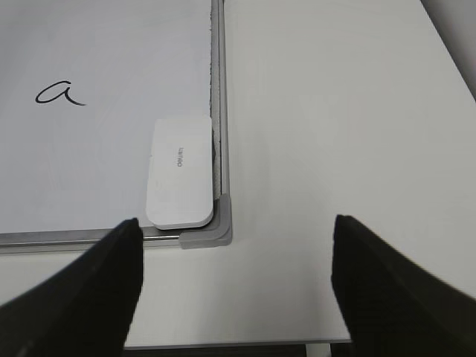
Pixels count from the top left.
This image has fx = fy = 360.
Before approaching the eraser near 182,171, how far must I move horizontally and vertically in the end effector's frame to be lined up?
Left 4.8 centimeters, down 8.0 centimeters.
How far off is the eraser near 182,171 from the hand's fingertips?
Around 24.2 centimeters.
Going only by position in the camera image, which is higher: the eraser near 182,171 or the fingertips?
The eraser near 182,171.
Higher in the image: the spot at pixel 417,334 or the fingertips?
The fingertips.
